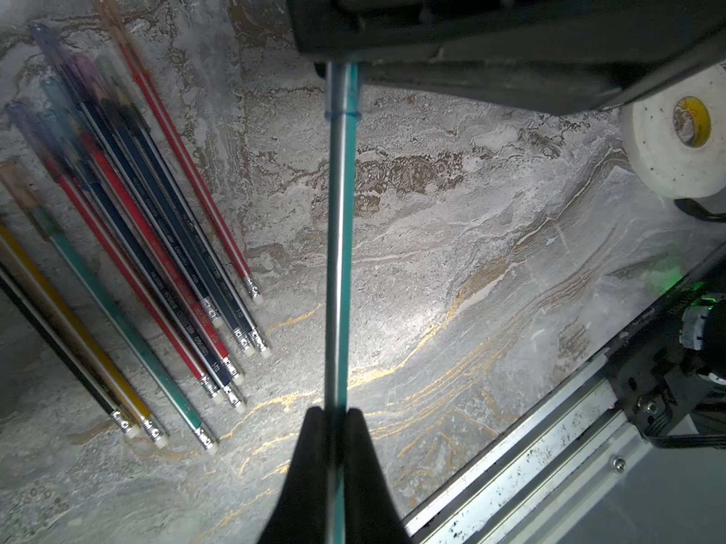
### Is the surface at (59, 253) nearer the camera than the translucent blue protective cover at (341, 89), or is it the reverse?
the translucent blue protective cover at (341, 89)

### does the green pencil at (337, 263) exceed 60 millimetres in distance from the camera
yes

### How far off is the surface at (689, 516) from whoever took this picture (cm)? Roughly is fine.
28 centimetres

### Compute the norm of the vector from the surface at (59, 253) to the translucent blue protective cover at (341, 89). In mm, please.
196 millimetres

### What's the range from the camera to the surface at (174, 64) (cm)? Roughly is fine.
18 centimetres

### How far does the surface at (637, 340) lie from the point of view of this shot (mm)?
274 millimetres

